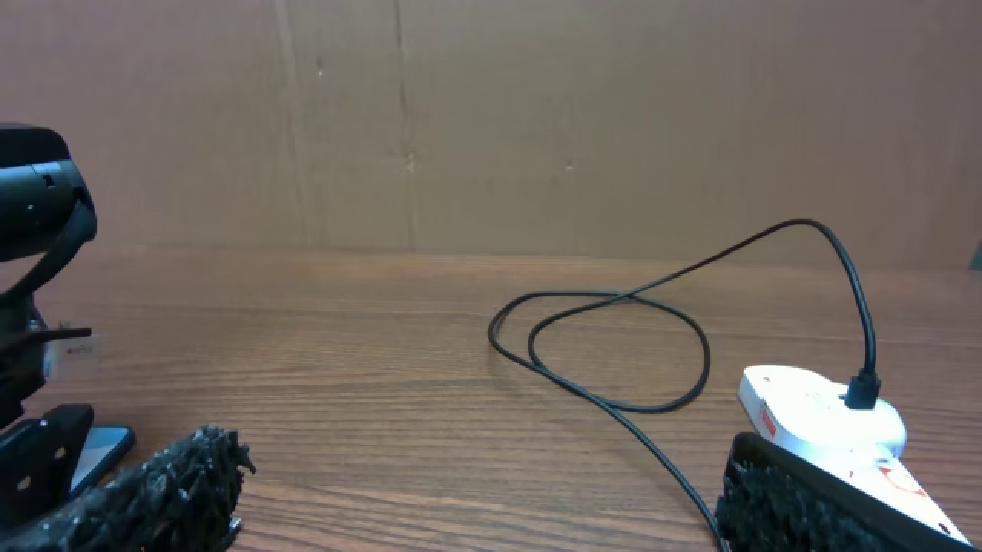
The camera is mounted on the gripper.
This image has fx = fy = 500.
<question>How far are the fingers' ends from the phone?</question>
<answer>It measures 36.2 cm.</answer>
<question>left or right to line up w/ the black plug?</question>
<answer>The black plug? right.</answer>
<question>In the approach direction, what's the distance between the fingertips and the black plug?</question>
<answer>It's 15.7 cm.</answer>
